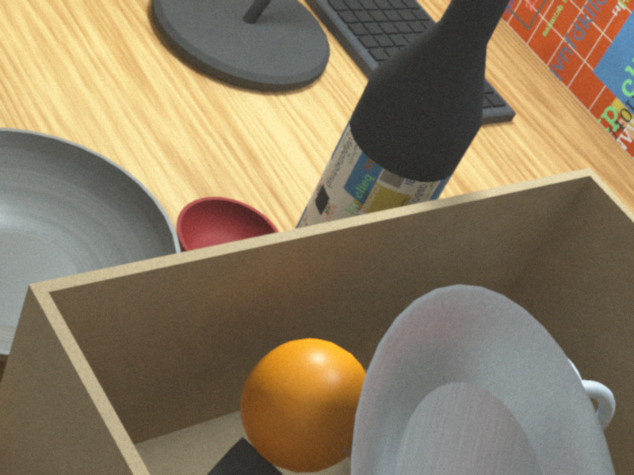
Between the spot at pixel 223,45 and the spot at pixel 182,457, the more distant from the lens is the spot at pixel 223,45.
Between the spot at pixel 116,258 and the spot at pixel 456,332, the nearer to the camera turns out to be the spot at pixel 456,332.
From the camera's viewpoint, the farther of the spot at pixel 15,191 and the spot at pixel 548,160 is the spot at pixel 548,160.
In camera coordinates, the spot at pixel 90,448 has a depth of 46.9 cm.
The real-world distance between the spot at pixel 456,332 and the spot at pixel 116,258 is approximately 26.8 cm.
